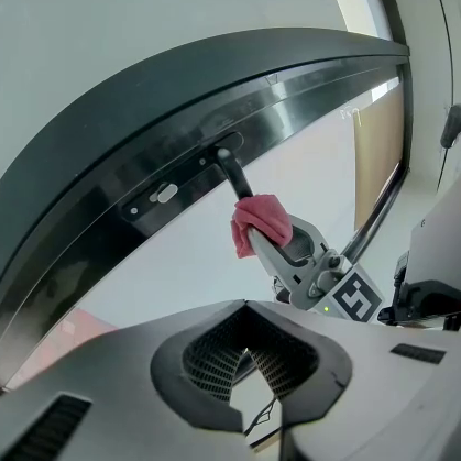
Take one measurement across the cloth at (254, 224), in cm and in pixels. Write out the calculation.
True size ≈ 8.0 cm
Edges: (231, 231), (288, 216)
Size in pixels = sqrt((288 - 231)^2 + (231 - 216)^2) = 59 px
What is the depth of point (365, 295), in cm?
15.9
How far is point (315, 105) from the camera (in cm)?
29.1
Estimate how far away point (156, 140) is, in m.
0.156
